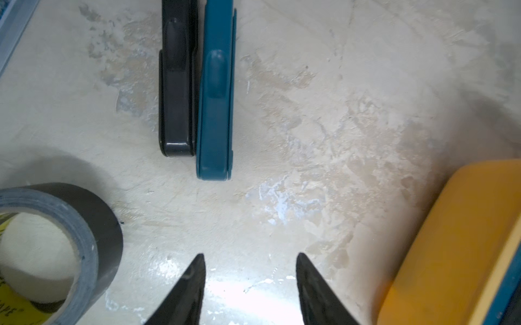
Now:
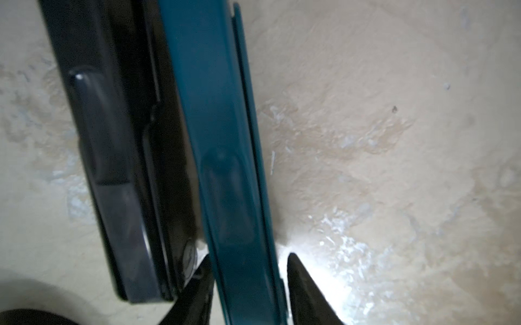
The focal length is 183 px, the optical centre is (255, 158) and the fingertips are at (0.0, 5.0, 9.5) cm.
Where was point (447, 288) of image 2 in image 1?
[346, 172]
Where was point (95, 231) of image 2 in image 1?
[132, 121]
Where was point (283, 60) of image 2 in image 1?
[254, 37]
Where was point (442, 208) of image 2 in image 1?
[335, 121]
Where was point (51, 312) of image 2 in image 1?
[79, 186]
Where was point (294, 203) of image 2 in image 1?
[259, 112]
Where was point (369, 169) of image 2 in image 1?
[297, 96]
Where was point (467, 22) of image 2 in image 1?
[332, 34]
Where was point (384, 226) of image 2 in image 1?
[308, 129]
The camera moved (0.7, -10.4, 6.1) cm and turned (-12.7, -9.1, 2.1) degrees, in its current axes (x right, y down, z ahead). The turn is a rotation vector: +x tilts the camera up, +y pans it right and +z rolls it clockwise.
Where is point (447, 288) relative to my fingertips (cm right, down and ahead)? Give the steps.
Match in image 1: (346, 172)
Lens distortion: small
Without the rotation = (346, 172) rotated by (12.7, 9.1, -2.1) degrees = (387, 126)
Parallax in y = 126 - 288 = -162 px
Pixels from centre = 126 - 158 = -32 px
Depth = (focal length * move down - pixels from centre * move ahead) / parallax = (183 * (-10.4) - (-32) * 6.1) / (-162) = (-1903.2 - (-195.2)) / (-162) = -1708 / (-162) = 10.5 cm
Right of the camera: about 11.1 cm
Down from the camera: about 7.0 cm
From the fingertips = (right, down, depth) - fingertips = (11.1, 7.0, 10.5) - (0.0, 5.0, 9.5) = (11.1, 2.0, 1.0) cm
If I closed now, would that point be between the fingertips? no
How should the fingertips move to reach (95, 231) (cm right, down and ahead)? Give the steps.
Match in image 1: (132, 121)
Lens distortion: small
Without the rotation = (132, 121) rotated by (12.7, 9.1, -2.1) degrees = (162, 86)
Parallax in y = 86 - 231 = -145 px
Pixels from centre = 86 - 158 = -72 px
Depth = (focal length * move down - pixels from centre * move ahead) / parallax = (183 * (-10.4) - (-72) * 6.1) / (-145) = (-1903.2 - (-439.2)) / (-145) = -1464 / (-145) = 10.1 cm
Right of the camera: about -8.9 cm
Down from the camera: about 3.8 cm
From the fingertips = (right, down, depth) - fingertips = (-8.9, 3.8, 10.1) - (0.0, 5.0, 9.5) = (-8.9, -1.2, 0.6) cm
If I closed now, would that point be between the fingertips? no
